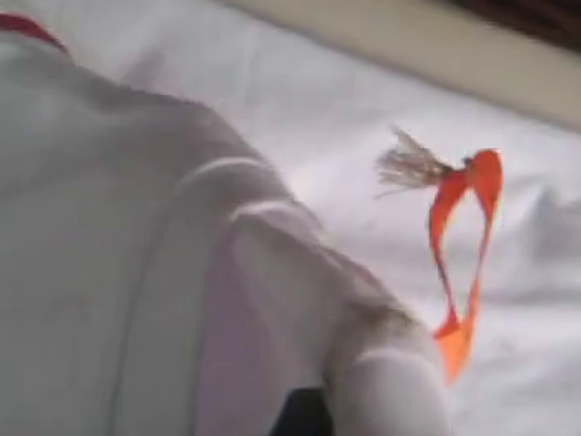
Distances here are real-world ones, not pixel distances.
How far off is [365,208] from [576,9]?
8.4 cm

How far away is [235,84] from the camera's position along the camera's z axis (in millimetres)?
260

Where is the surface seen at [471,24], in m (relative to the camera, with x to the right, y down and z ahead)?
(0.057, -0.061, 0.257)

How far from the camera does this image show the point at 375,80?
25.4 centimetres

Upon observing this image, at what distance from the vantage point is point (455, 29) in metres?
0.26

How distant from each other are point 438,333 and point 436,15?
0.329 ft

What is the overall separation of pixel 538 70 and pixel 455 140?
35 mm

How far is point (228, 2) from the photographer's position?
27.0 cm

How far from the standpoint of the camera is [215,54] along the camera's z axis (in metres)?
0.26

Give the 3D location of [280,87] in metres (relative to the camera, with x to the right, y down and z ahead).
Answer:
(-0.003, -0.041, 0.258)

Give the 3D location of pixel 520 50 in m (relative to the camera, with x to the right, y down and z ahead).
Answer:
(0.072, -0.053, 0.254)

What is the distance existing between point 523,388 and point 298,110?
10.9 cm

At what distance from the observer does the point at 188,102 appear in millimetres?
257

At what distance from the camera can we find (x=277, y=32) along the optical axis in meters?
0.26

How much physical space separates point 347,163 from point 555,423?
3.95 inches

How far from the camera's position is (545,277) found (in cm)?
24.3

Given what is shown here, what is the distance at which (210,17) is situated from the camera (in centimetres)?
26.5
